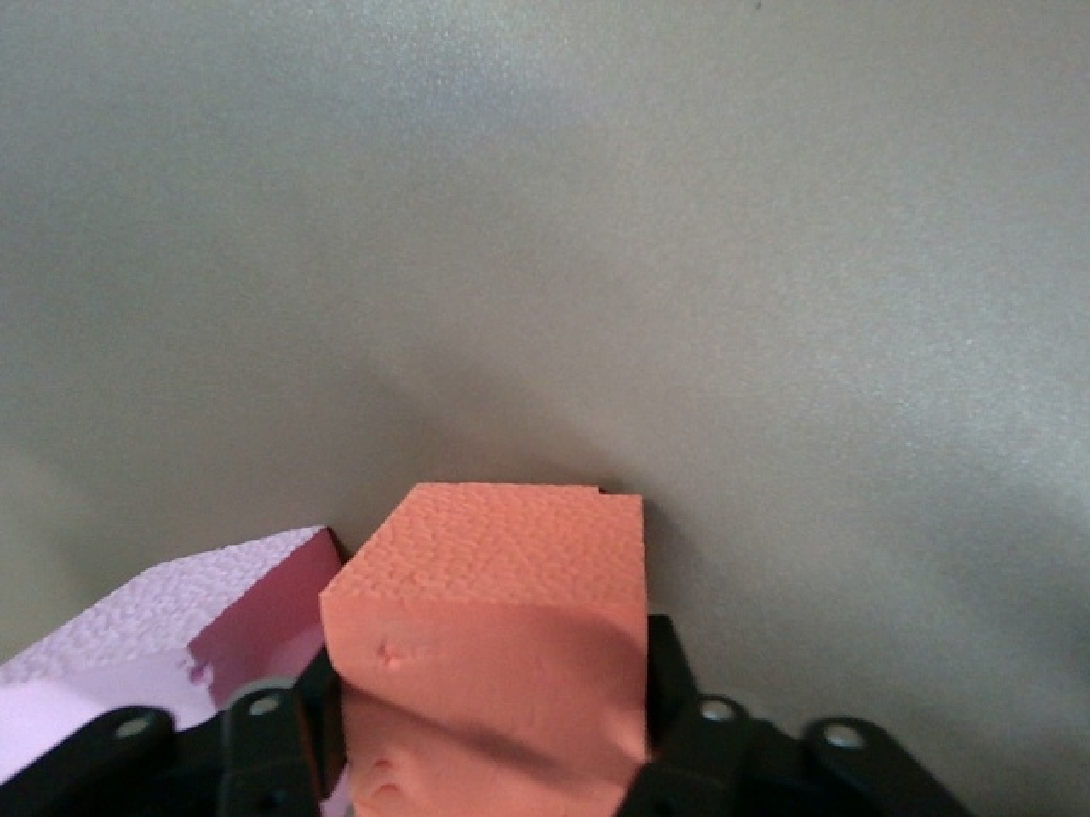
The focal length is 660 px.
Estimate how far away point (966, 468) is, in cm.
15.6
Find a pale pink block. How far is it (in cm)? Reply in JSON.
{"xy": [201, 625], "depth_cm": 13.6}
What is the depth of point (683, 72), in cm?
14.5
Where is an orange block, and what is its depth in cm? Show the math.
Position in the image: (486, 620)
Edge pixels: (329, 650), (646, 650)
Span in the image = 646 − 329 = 317 px
Actual span ≈ 5.9 cm
Depth = focal length × actual span ÷ span in the image = 660 × 5.9 ÷ 317 = 12.3 cm
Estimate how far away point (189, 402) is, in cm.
18.1
